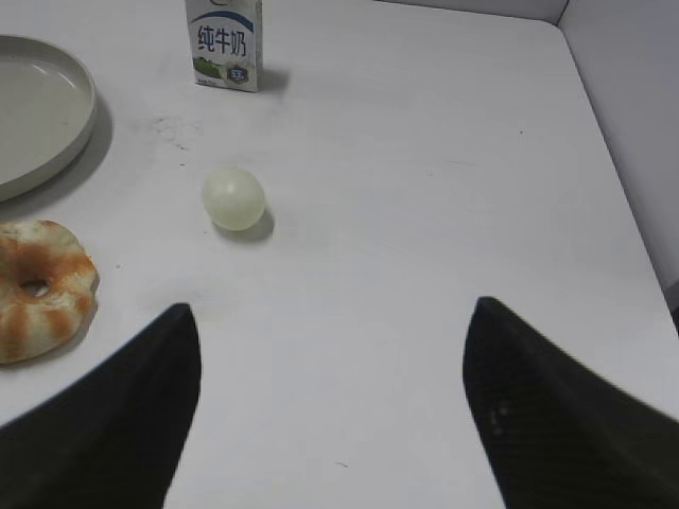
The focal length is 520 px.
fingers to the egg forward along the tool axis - 10.2 inches.
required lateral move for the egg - Left.
